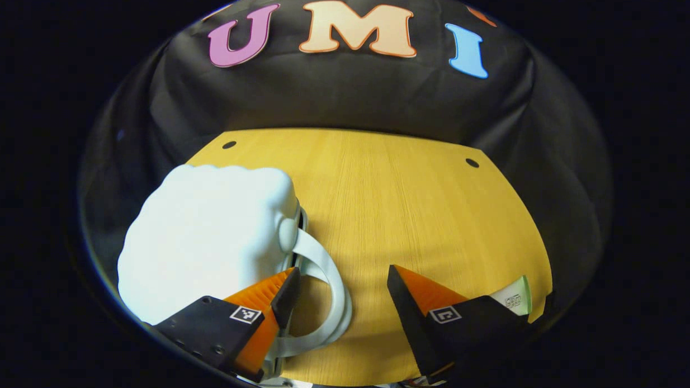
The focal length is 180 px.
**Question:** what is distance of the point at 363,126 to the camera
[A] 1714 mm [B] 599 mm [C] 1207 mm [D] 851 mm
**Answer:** B

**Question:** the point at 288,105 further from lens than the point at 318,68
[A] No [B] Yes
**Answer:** B

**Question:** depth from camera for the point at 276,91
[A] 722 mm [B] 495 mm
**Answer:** B

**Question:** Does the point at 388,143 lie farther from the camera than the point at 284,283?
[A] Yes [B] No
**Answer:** A

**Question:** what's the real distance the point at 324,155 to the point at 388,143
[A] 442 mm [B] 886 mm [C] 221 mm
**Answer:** C

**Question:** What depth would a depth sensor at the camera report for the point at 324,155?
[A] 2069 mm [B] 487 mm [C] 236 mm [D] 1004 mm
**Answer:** B

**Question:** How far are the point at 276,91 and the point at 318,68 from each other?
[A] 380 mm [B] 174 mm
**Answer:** B

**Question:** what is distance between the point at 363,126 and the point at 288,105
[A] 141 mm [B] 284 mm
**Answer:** B

